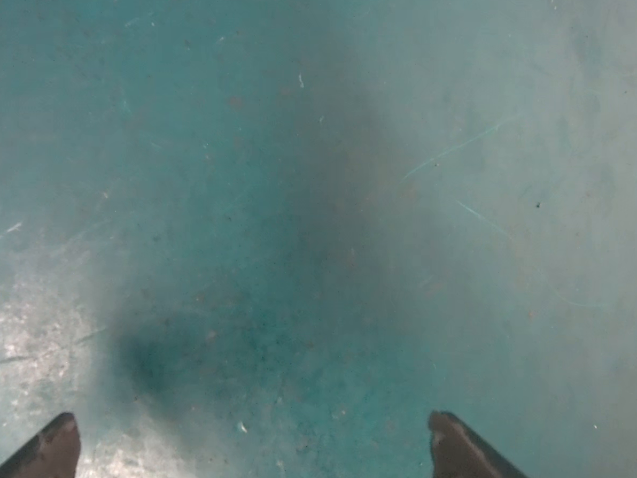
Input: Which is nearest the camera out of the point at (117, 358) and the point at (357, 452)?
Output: That would be the point at (117, 358).
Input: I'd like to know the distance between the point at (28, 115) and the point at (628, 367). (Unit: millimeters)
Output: Somewhere around 307 mm.
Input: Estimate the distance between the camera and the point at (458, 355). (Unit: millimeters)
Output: 182 mm, roughly.
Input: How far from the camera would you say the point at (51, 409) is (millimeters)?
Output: 110 mm.
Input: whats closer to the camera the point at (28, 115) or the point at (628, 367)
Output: The point at (28, 115) is closest.
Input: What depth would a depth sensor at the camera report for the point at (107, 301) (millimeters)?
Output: 120 mm from the camera.
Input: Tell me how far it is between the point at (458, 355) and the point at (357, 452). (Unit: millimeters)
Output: Best guess: 63 mm.
